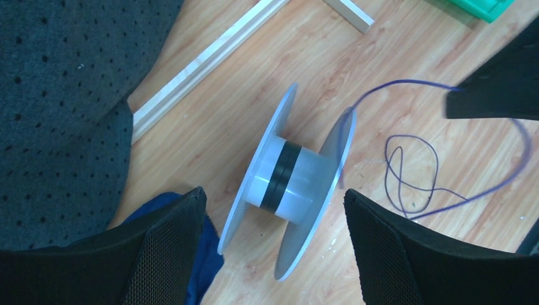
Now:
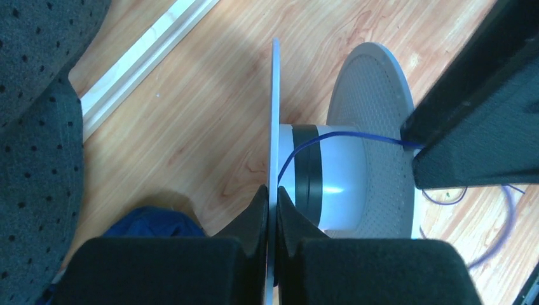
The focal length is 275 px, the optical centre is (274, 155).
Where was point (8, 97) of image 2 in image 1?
[99, 106]
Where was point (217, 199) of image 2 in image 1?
[221, 194]
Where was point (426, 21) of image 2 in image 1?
[395, 65]
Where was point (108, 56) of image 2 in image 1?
[154, 87]
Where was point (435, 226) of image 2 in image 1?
hidden
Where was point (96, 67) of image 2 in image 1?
[145, 94]
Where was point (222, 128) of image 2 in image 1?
[230, 141]
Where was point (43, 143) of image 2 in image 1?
[108, 140]
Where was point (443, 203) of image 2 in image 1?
[409, 212]
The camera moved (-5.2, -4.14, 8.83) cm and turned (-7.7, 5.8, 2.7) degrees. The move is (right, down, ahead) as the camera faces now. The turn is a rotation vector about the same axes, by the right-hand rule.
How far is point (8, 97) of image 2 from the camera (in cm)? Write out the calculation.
Same point in image 1: (99, 106)
Lens distortion: small
Corrected for the turn = (99, 106) rotated by (7.7, -5.8, -2.7) degrees = (47, 71)
Shift in x = 47 - 8 = 39 px
Pixels from centre = 47 - 274 = -227 px
Depth = (focal length * move right - pixels from centre * move ahead) / shift = (275 * (-5.2) - (-227) * 8.83) / 39 = (-1430 - (-2004.41)) / 39 = 574.41 / 39 = 14.7 cm
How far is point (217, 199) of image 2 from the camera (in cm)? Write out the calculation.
Same point in image 1: (221, 194)
Lens distortion: small
Corrected for the turn = (221, 194) rotated by (7.7, -5.8, -2.7) degrees = (193, 160)
Shift in y = 160 - 199 = -39 px
Pixels from centre = 160 - 155 = 5 px
Depth = (focal length * move down - pixels from centre * move ahead) / shift = (275 * (-4.14) - 5 * 8.83) / (-39) = (-1138.5 - 44.15) / (-39) = -1182.65 / (-39) = 30.3 cm
